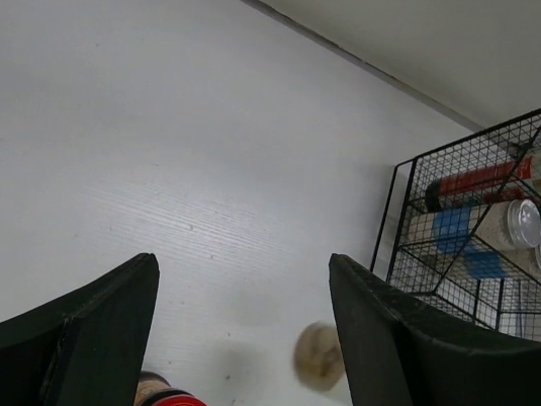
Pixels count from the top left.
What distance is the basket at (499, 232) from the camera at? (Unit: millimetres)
471 mm
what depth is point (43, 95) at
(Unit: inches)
15.6 in
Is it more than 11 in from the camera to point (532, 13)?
yes
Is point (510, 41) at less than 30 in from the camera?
yes
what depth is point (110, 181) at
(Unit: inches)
16.3 in
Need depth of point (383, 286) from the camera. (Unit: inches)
4.2 in
